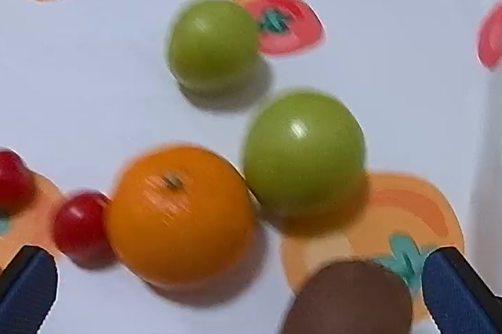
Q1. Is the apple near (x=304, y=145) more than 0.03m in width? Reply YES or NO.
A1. YES.

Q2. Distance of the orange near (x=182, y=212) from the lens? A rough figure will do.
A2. 6in.

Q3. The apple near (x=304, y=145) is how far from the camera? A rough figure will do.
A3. 7in.

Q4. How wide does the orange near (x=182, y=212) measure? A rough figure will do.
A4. 2in.

